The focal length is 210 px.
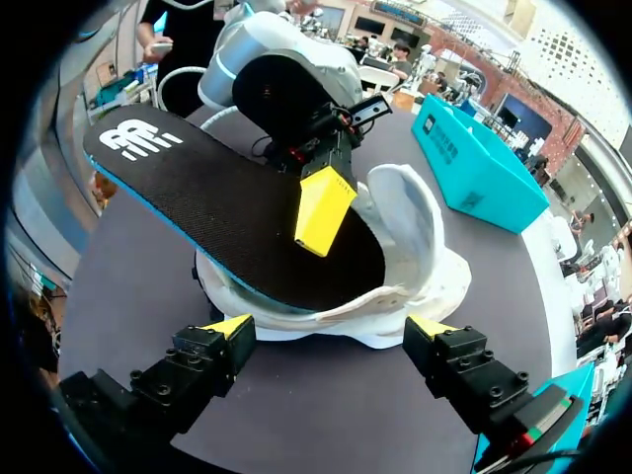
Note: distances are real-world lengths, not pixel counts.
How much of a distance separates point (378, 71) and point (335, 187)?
1.928m

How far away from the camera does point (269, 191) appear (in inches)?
3.83

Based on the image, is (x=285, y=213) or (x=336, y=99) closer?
(x=285, y=213)

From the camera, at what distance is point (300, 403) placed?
154 millimetres

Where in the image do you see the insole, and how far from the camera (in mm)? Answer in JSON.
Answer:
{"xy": [218, 202], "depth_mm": 76}

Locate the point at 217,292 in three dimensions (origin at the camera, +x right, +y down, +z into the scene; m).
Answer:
(-0.069, 0.031, 0.112)

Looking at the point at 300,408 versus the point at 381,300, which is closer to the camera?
the point at 381,300

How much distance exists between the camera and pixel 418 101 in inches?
144.81

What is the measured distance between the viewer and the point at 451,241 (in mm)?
314

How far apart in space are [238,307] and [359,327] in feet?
0.326

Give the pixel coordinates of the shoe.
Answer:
(420, 248)

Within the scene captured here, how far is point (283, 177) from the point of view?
107 millimetres

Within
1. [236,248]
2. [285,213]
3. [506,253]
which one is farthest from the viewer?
[506,253]

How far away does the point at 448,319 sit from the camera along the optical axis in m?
0.233

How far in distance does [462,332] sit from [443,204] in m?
0.359

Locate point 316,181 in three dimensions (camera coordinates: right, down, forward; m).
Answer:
(-0.007, -0.031, 0.103)

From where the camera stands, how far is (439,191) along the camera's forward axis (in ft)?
1.285

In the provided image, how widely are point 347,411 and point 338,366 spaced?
0.051 meters

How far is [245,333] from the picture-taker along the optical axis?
9.0cm
